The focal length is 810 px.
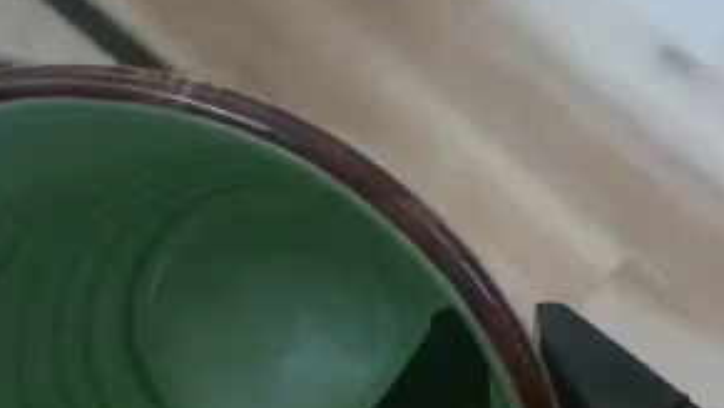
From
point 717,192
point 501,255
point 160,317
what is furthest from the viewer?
point 501,255

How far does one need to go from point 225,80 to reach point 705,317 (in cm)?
18.3

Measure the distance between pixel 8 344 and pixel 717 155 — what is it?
20.5 cm

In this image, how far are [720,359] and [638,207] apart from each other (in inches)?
2.10

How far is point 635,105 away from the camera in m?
0.253

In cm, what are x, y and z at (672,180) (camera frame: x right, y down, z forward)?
(9.9, -0.7, 25.0)

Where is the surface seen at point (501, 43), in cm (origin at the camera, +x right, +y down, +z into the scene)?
(4.7, -5.3, 26.6)

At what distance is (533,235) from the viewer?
0.264m

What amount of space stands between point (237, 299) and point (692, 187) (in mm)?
157

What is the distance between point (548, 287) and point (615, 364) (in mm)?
181

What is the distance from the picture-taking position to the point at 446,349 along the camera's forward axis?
0.090m

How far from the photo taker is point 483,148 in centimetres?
26.8

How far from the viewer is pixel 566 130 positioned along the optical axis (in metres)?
0.260

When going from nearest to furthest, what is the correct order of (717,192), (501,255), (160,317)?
(160,317) < (717,192) < (501,255)

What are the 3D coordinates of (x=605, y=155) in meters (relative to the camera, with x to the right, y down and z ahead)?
(0.079, -0.016, 0.256)

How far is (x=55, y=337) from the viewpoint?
141 mm

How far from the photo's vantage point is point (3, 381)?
13.6cm

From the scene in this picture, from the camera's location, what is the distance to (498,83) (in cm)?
26.6

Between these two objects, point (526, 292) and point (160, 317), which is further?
point (526, 292)

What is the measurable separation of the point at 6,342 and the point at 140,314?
25 mm

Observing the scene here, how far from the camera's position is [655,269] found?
0.252m

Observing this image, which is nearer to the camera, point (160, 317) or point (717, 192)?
point (160, 317)
